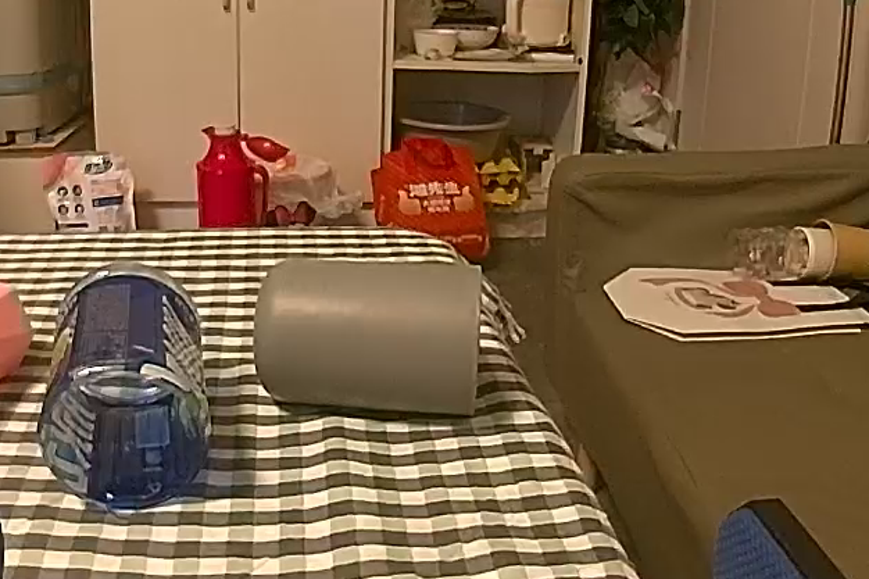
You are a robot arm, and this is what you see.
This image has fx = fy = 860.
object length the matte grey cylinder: 4.0 inches.
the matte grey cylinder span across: 2.7 inches.
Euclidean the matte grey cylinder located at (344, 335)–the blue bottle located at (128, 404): 4.2 inches.
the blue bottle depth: 12.4 inches.
